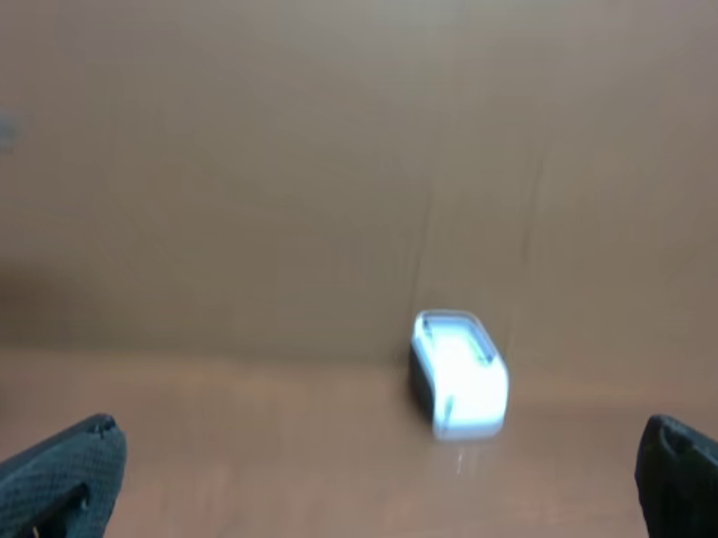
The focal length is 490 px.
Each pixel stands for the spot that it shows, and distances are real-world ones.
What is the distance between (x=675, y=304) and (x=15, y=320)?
90.9 cm

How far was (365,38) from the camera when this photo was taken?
572mm

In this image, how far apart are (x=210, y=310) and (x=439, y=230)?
318 millimetres

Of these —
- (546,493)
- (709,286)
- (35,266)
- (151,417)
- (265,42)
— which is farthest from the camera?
(709,286)

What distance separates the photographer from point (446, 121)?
60.6 cm

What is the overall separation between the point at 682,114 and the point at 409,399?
0.523 metres

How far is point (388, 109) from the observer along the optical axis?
23.46 inches

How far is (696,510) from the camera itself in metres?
0.076

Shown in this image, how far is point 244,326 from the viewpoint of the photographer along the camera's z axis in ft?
2.137

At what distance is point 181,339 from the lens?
649 mm

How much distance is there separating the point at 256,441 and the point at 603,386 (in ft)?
1.617

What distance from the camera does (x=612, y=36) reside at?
0.595 m

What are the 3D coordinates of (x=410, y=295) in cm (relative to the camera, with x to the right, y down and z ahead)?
(7.1, 3.6, 66.1)

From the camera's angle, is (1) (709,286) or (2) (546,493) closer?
(2) (546,493)

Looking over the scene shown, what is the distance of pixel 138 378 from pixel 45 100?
1.108 feet

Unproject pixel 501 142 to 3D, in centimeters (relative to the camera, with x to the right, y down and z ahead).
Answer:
(18.4, -16.2, 61.9)

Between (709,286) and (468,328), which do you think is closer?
(468,328)

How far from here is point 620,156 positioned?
637 mm

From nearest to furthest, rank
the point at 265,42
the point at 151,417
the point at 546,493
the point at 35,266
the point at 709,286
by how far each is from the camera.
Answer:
the point at 546,493 < the point at 151,417 < the point at 265,42 < the point at 35,266 < the point at 709,286

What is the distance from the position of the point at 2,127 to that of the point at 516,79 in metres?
0.534

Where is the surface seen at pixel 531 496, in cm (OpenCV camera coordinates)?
(16.1, 21.2, 44.4)

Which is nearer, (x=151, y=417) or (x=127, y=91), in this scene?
(x=151, y=417)

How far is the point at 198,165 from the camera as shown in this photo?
59.5 cm
